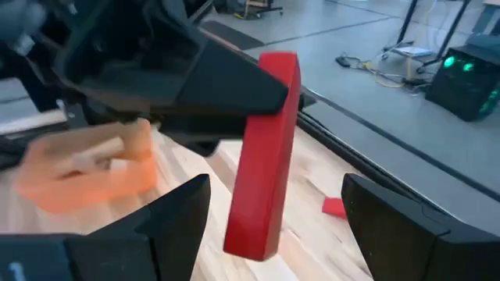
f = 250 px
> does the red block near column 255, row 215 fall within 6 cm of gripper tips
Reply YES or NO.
YES
